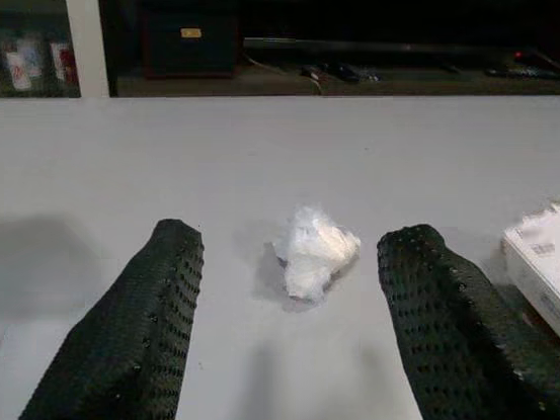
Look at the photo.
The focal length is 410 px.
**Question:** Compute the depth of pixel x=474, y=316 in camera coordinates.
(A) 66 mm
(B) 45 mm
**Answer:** (A) 66 mm

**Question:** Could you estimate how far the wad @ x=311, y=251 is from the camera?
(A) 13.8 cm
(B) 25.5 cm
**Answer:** (B) 25.5 cm

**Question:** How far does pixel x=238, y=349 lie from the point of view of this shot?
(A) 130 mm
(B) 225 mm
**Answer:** (B) 225 mm

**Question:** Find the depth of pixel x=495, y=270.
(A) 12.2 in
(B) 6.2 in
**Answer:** (A) 12.2 in

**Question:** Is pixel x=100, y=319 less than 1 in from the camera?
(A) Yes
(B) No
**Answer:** (B) No

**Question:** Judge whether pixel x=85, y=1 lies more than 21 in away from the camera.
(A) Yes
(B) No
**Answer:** (A) Yes

